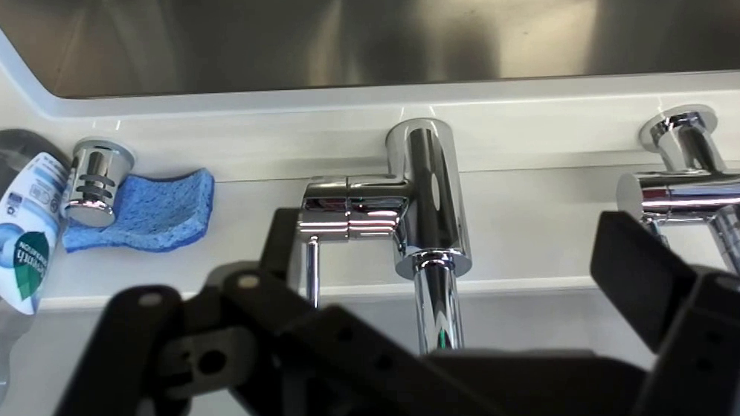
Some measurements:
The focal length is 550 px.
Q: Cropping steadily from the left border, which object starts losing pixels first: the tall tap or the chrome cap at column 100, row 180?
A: the chrome cap
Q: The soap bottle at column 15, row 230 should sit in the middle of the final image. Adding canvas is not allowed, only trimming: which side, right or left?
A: right
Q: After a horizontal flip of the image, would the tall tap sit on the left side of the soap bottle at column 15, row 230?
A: yes
